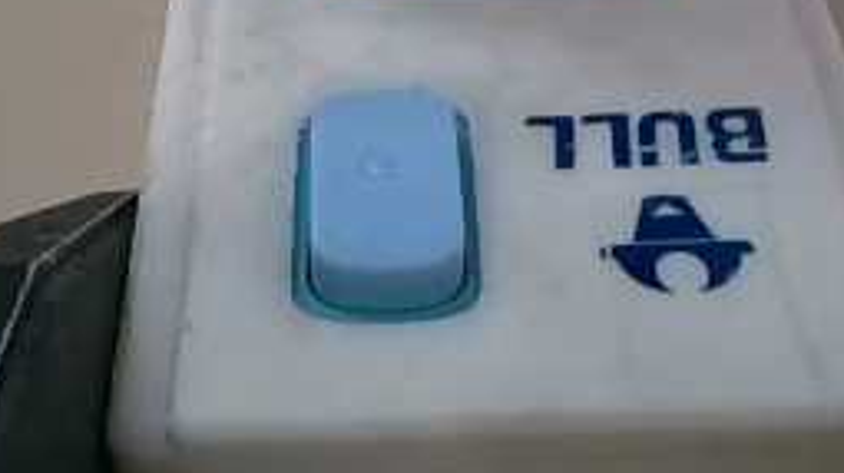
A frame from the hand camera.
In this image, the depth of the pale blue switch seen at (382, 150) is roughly 9 centimeters.
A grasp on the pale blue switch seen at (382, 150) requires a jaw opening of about 1 centimeter.
